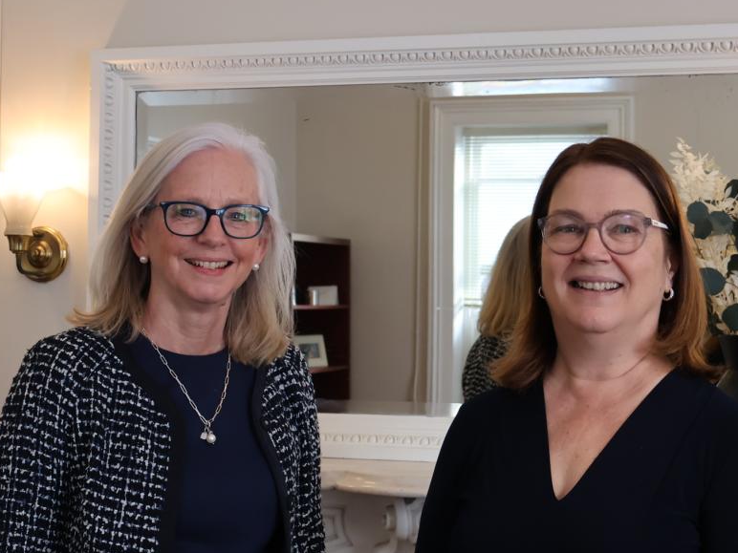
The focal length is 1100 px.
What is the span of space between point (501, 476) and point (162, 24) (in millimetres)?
1991

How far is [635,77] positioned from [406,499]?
1.19 metres

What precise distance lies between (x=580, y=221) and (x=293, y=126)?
5.29 ft

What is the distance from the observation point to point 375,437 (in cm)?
284

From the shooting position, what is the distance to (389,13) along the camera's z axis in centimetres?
284

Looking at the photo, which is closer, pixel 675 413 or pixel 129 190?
pixel 675 413

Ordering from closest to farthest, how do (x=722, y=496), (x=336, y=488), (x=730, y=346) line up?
(x=722, y=496), (x=730, y=346), (x=336, y=488)

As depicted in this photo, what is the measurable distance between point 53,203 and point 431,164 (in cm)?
107

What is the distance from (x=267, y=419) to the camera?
177 cm

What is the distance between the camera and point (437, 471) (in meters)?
1.50

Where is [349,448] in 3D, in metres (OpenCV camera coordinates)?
(-0.05, 0.45, 2.86)

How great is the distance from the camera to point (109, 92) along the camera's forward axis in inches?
118

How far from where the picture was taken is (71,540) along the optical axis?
1.65 metres

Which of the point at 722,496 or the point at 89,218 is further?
the point at 89,218

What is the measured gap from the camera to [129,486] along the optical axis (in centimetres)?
161

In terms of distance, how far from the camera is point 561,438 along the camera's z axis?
1.39 metres

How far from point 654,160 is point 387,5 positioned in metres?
1.57

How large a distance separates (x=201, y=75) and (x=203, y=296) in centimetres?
137

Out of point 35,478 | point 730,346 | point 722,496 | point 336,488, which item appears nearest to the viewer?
point 722,496

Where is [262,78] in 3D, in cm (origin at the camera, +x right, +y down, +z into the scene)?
(-28, -52, 290)

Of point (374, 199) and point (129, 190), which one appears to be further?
point (374, 199)

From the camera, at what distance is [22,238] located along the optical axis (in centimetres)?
302

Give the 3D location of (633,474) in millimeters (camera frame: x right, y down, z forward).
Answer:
(316, 237, 1303)
